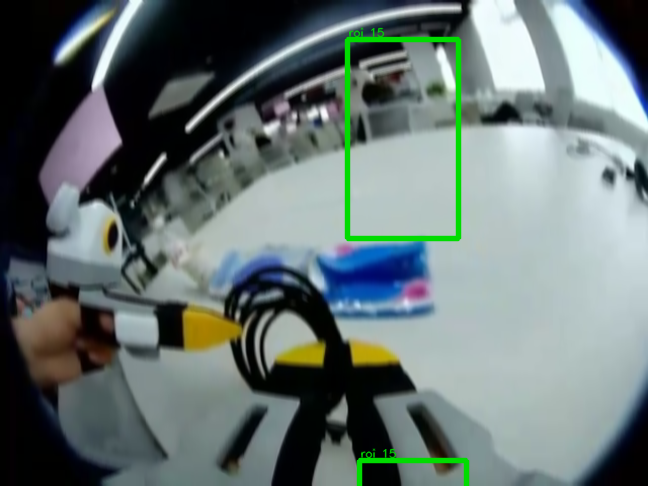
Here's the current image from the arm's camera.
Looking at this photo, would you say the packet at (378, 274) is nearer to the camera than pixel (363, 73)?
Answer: Yep
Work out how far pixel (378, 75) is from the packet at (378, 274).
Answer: 550 cm
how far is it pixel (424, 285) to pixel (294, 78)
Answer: 511 cm
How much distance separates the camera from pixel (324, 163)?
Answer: 85 cm
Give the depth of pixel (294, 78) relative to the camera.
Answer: 357 cm
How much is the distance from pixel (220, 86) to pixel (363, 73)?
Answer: 309 cm
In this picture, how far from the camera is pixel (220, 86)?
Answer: 285 cm
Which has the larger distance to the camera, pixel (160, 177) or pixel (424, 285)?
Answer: Pixel (160, 177)
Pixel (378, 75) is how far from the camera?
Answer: 379 cm
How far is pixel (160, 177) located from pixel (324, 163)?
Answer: 489 cm
